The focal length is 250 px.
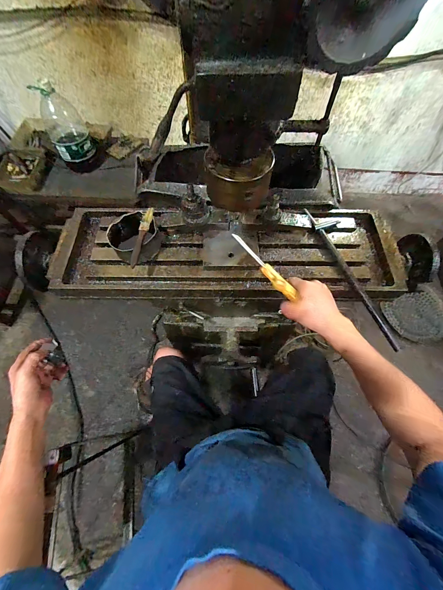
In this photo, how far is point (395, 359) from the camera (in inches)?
55.79

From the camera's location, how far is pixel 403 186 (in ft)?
5.824

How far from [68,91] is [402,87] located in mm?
1785

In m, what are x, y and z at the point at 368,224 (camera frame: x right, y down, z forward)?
(0.390, -0.186, 0.664)

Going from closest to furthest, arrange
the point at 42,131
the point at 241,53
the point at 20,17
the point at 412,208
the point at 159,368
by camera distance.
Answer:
the point at 241,53 < the point at 159,368 < the point at 20,17 < the point at 42,131 < the point at 412,208

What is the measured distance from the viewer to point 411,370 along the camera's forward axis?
1.453 m

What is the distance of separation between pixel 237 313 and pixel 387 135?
1.626 metres

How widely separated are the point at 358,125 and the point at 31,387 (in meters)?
1.928

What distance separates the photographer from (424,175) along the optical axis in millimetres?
1692

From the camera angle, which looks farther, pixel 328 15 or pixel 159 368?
pixel 159 368

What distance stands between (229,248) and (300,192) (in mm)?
246

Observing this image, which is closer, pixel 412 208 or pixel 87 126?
pixel 87 126

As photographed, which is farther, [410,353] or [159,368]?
[410,353]

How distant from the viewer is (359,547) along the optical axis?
20.2 cm

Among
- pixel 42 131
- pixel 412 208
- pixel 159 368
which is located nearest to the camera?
pixel 159 368

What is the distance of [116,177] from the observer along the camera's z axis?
4.037ft

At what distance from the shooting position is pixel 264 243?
61.1 centimetres

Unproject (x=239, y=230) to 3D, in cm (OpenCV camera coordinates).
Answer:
(4.3, -15.5, 59.6)

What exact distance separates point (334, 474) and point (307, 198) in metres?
1.182

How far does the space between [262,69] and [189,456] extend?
633mm

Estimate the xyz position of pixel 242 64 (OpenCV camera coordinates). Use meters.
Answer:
(0.023, -0.256, 0.278)

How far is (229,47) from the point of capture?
0.267 metres

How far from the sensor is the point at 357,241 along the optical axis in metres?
0.618
